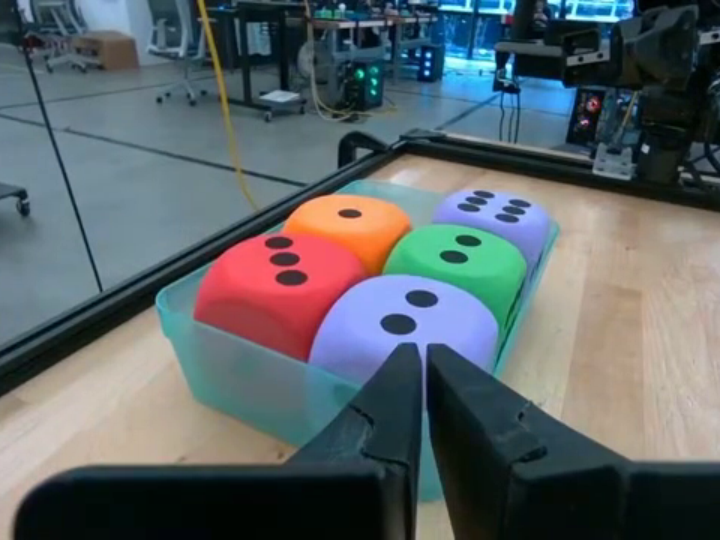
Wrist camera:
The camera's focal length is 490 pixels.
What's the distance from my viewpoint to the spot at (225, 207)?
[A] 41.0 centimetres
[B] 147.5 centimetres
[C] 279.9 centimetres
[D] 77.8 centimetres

[C] 279.9 centimetres

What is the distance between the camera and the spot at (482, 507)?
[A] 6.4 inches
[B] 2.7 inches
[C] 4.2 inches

[B] 2.7 inches

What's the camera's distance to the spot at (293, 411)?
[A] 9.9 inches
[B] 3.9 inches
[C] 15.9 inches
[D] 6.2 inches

[A] 9.9 inches

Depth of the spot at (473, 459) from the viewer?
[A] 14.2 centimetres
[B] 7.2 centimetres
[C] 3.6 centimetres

[B] 7.2 centimetres

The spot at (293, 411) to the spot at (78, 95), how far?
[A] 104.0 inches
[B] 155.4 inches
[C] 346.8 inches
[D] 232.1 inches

[D] 232.1 inches

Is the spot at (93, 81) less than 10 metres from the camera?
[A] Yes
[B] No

[A] Yes

